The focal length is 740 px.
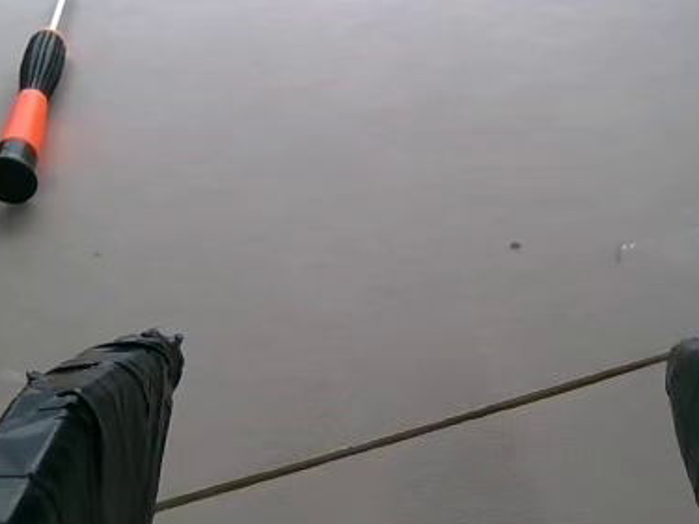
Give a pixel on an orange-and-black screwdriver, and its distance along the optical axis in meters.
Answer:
(25,127), 0.252 meters

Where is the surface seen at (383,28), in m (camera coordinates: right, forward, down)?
(0.014, 0.315, -0.098)

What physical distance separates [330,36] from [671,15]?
0.139 metres

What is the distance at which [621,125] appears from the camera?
0.248 meters

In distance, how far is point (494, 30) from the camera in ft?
1.005

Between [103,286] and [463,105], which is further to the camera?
[463,105]

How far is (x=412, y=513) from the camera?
0.153 m

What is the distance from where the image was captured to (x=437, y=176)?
236 mm

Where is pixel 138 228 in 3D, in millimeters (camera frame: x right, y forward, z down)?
(-66, 232, -10)

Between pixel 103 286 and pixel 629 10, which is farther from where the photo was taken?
pixel 629 10

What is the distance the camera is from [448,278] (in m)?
0.204

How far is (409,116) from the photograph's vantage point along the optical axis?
10.37 inches

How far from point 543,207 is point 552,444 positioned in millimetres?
83

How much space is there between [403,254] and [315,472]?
74mm

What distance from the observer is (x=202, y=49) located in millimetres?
317

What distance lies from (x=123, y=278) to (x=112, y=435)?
14.5 cm

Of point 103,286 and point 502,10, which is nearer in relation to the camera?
point 103,286

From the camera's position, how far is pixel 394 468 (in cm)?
16.2
